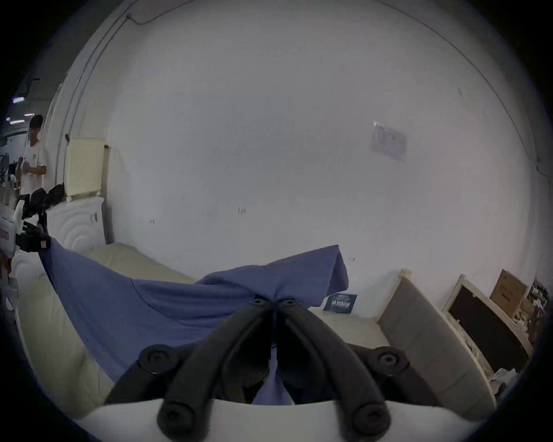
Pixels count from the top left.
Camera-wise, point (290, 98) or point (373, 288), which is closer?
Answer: point (290, 98)
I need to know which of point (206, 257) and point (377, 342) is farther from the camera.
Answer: point (206, 257)
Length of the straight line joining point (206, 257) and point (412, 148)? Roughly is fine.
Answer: 129 centimeters
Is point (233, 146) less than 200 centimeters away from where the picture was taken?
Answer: yes
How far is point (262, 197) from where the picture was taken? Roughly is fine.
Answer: 77 centimeters
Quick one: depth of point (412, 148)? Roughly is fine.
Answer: 62 centimeters
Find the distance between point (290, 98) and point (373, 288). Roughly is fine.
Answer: 112 centimeters
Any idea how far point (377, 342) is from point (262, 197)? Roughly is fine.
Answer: 94 centimeters
